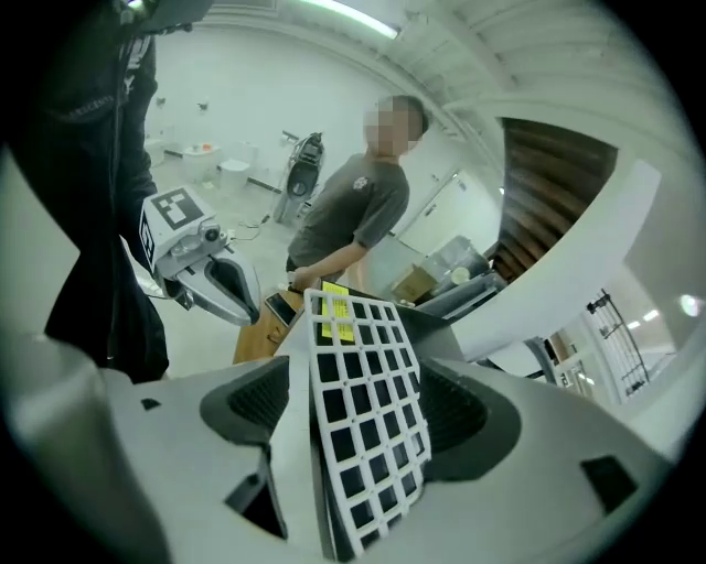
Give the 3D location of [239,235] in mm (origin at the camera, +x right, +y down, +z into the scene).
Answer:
(-1440, -587, 1881)

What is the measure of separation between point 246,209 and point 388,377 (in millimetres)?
2896

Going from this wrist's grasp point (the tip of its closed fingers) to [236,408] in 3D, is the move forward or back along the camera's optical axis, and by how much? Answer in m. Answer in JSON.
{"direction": "back", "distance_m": 0.063}

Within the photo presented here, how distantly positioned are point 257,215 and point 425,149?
3053 mm

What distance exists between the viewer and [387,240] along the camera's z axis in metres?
3.44

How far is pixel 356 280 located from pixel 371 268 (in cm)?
56.0

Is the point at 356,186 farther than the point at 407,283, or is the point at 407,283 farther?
the point at 407,283

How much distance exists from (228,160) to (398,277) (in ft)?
11.20

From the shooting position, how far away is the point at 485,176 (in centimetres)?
249.5

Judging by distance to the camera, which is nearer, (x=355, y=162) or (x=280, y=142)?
(x=355, y=162)

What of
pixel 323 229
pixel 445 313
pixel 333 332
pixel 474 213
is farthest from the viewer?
pixel 474 213

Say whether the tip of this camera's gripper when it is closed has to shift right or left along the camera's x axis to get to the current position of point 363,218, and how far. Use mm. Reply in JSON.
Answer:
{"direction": "right", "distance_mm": 52}

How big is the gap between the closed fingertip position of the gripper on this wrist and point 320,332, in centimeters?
8.6

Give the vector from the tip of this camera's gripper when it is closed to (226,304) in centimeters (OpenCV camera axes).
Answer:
(-12.9, -2.7, 5.0)

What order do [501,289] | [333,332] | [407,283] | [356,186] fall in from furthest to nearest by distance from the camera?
1. [407,283]
2. [501,289]
3. [356,186]
4. [333,332]

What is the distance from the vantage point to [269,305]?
2.192 ft

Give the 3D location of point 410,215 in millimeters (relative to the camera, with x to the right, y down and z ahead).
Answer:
(1271, -1400, 3327)

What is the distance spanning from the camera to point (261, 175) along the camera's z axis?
2585 mm

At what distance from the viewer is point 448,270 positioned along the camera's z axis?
1.98 m

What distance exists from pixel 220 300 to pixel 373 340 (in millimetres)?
190

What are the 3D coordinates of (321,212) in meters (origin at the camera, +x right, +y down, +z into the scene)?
(-0.125, -0.286, 0.659)

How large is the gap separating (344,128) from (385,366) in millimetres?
3181

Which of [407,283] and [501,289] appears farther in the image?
[407,283]

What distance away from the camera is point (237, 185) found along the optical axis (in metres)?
2.27

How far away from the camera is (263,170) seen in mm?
2513

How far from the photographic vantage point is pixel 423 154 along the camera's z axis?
8.044 feet

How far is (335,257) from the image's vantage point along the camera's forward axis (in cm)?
64.4
